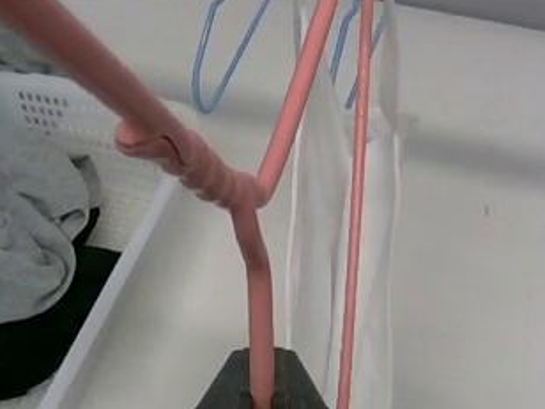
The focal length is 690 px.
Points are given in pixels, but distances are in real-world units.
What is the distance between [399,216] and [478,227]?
0.077 meters

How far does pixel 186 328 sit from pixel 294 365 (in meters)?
0.514

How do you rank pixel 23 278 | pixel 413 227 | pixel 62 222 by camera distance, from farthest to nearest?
pixel 413 227, pixel 62 222, pixel 23 278

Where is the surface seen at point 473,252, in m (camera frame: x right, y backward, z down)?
(0.190, -0.654, 0.046)

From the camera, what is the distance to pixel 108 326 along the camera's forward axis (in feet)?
1.934

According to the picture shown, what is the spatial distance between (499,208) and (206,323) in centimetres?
30.9

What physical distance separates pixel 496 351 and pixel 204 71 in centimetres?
47.6

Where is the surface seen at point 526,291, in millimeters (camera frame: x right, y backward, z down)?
(231, -622, 79)

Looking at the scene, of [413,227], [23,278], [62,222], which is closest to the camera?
[23,278]

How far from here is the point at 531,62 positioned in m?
0.811

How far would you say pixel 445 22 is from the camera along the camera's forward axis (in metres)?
0.870

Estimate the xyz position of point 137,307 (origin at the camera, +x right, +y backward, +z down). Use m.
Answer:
(-0.128, -0.646, 0.098)

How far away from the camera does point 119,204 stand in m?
0.725

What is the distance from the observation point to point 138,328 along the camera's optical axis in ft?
2.073

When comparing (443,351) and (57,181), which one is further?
(57,181)

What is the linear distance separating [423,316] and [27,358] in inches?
13.77

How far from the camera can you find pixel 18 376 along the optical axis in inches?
22.84

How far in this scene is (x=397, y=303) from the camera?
0.626 metres

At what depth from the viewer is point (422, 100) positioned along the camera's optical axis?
0.788m

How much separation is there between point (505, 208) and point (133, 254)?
366mm

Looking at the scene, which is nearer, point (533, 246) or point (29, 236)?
point (29, 236)

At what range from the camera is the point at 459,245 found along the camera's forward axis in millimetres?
660

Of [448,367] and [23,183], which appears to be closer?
[448,367]
